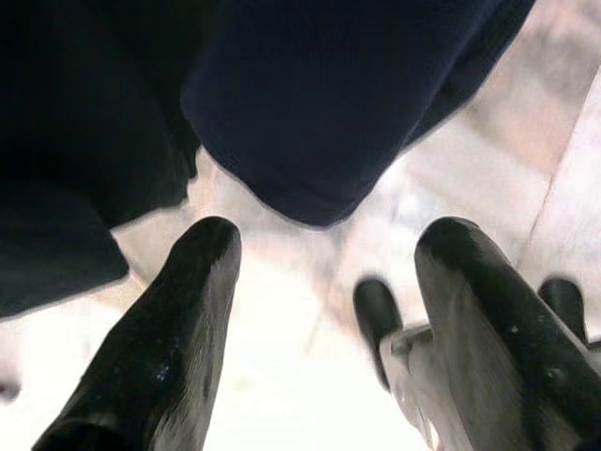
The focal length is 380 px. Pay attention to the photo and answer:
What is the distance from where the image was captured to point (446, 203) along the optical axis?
24.45 inches

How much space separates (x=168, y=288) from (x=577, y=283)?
0.719 meters

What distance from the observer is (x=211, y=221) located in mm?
97

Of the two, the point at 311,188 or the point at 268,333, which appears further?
the point at 268,333

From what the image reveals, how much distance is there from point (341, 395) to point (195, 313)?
60.6cm

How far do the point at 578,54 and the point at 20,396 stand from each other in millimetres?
1125

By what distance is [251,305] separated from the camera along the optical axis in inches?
24.40

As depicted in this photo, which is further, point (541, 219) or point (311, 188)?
point (541, 219)

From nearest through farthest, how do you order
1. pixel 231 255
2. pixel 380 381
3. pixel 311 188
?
pixel 231 255 → pixel 311 188 → pixel 380 381

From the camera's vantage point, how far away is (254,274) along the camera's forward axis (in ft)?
2.045

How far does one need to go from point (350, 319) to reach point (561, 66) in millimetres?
572

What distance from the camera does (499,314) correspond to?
64mm

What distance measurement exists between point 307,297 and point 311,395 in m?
0.159

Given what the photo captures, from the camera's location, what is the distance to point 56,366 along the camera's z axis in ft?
2.024

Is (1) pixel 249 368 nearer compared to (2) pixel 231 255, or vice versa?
(2) pixel 231 255

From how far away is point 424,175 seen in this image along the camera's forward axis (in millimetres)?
630

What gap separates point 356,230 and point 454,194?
0.577ft

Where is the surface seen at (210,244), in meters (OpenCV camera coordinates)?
(-0.020, 0.004, 0.084)

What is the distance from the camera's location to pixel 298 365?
611mm

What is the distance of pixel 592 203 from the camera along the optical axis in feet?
2.023

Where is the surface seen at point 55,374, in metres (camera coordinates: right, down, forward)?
(-0.413, 0.251, 0.616)

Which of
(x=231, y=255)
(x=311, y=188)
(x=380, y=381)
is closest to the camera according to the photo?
(x=231, y=255)

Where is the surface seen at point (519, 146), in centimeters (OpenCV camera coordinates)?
(37.3, -13.5, 63.1)
